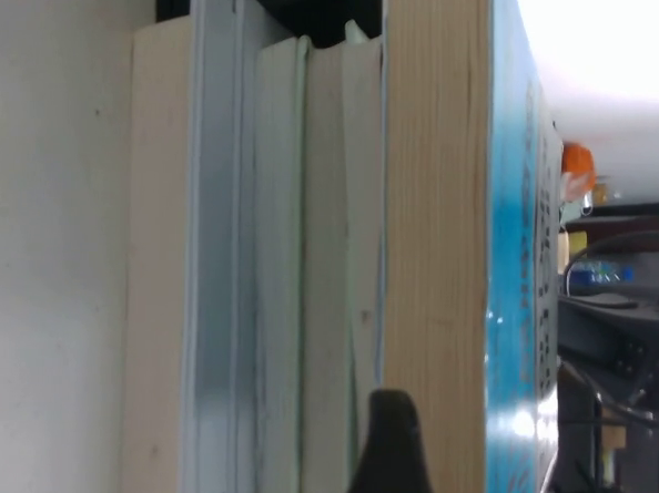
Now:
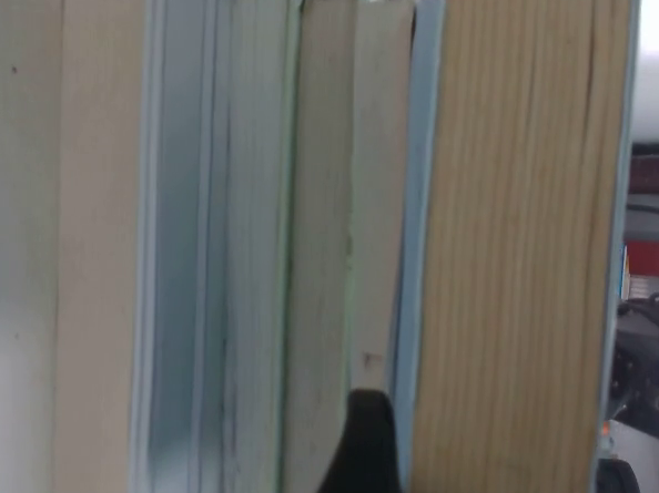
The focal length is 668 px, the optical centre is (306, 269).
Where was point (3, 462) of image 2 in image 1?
[86, 411]
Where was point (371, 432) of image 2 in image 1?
on the gripper
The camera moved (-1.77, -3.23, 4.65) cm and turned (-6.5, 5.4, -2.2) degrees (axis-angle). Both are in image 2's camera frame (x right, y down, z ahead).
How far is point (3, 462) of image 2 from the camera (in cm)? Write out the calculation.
Match in image 1: (86, 411)
Lens distortion: small
Corrected for the turn = (86, 411) rotated by (6.5, -5.4, 2.2) degrees = (14, 327)
Disparity in y = 327 - 462 = -135 px
Pixels from centre = 327 - 269 = 58 px
Depth = (focal length * move down - pixels from centre * move ahead) / disparity = (668 * (-3.23) - 58 * 4.65) / (-135) = (-2157.64 - 269.7) / (-135) = -2427.34 / (-135) = 18.0 cm
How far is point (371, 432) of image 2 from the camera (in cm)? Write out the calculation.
Match in image 1: it moves with the camera, so can't triangulate
Depth ~ 9.3 cm
